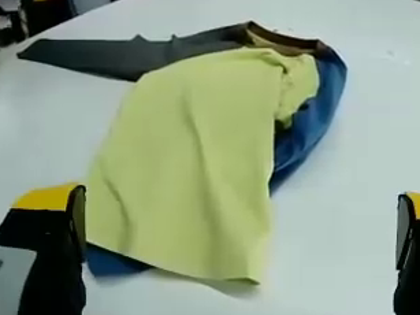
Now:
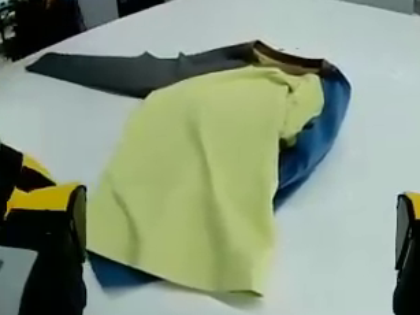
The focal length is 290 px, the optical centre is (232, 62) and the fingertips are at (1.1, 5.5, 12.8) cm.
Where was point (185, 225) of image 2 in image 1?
[178, 210]
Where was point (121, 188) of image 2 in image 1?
[113, 173]
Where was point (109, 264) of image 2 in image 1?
[101, 252]
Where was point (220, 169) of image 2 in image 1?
[215, 151]
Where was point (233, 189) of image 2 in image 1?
[228, 172]
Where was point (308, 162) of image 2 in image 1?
[304, 144]
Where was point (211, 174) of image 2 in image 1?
[205, 157]
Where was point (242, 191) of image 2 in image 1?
[237, 174]
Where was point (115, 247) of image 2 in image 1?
[107, 234]
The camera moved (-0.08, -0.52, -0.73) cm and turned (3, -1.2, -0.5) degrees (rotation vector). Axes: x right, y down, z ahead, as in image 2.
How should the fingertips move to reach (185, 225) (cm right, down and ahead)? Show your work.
In image 1: (178, 210)
Lens distortion: too large to triangulate
Depth by eye ≈ 20.4 cm
Right of the camera ≈ -3.7 cm
Down from the camera ≈ 13.0 cm
Offset = (right, down, depth) - fingertips = (-3.7, 13.0, 20.4) - (1.1, 5.5, 12.8) = (-4.8, 7.5, 7.6) cm
Between the fingers? no
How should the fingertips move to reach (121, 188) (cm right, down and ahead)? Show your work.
In image 1: (113, 173)
Lens distortion: too large to triangulate
Depth by eye ≈ 23.7 cm
Right of the camera ≈ -10.3 cm
Down from the camera ≈ 11.7 cm
Offset = (right, down, depth) - fingertips = (-10.3, 11.7, 23.7) - (1.1, 5.5, 12.8) = (-11.4, 6.2, 10.9) cm
Between the fingers? no
